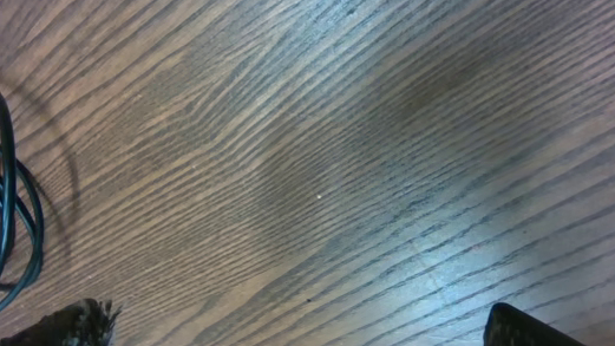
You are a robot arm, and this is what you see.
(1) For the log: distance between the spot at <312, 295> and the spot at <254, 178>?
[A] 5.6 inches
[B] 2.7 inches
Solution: [B]
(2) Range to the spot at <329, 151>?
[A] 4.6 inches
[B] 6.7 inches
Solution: [B]
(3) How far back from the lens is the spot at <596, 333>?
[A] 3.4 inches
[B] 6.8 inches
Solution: [B]
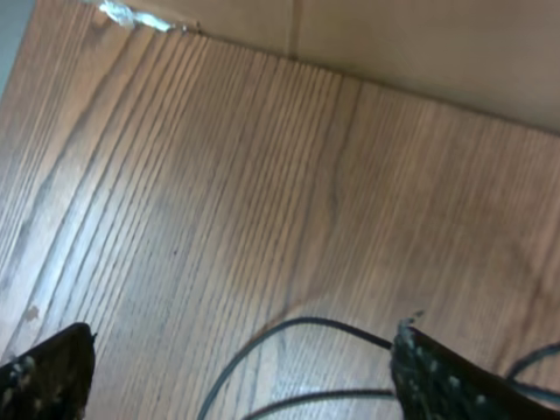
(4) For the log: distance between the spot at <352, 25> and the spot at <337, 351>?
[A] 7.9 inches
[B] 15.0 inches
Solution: [A]
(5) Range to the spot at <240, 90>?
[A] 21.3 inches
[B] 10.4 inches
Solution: [B]
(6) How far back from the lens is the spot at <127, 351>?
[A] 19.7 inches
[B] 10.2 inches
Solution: [B]
